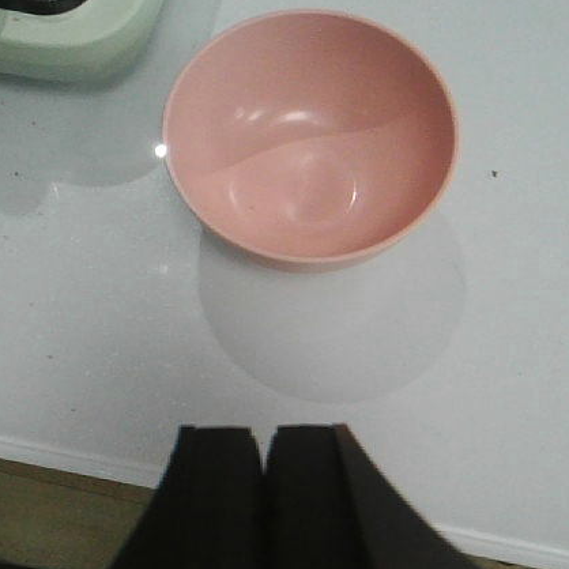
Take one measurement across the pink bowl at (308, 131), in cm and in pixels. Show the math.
Physical size ≈ 13.3 cm
Edges: (164, 138), (455, 138)
Apparent size = 455 - 164 = 291 px
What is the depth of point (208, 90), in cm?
32.1
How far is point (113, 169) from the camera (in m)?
0.37
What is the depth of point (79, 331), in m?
0.34
